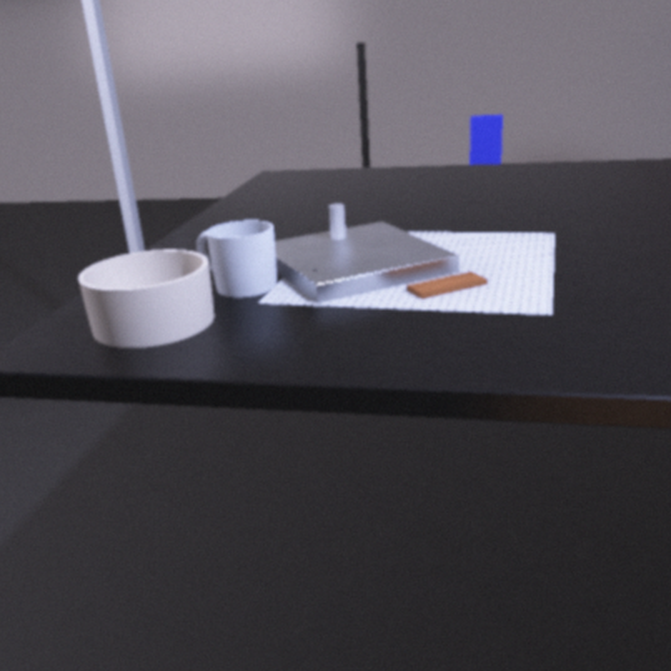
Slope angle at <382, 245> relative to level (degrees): 0 deg
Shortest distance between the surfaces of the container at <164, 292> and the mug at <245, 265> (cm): 3.2cm
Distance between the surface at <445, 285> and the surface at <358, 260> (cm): 11.9cm
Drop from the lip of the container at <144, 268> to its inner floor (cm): 6.1cm
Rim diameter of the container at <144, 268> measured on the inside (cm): 12.8cm
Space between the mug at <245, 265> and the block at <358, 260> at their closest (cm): 1.3cm
